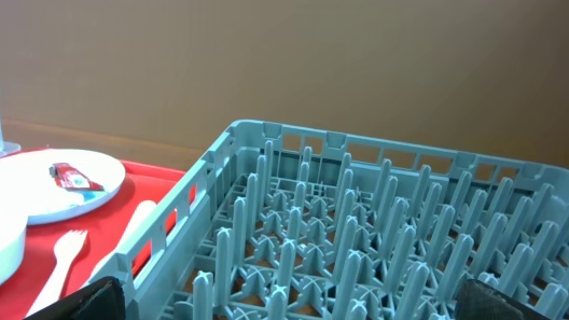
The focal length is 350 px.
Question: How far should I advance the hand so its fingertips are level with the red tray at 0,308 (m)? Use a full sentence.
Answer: Only counting the approach direction, the red tray at 0,308 is forward of the fingertip plane by 0.142 m.

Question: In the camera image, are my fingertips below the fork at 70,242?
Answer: Yes.

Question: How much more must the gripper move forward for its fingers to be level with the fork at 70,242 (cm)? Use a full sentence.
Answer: For the fingertips to be even with the fork at 70,242, the arm must advance 22.4 cm.

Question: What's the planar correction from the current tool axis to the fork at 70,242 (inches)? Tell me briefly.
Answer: Go 9.2 in left and 6.0 in down.

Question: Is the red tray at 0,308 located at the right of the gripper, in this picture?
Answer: no

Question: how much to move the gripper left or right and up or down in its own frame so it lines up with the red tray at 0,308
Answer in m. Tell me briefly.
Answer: Move 0.246 m left and 0.159 m down.

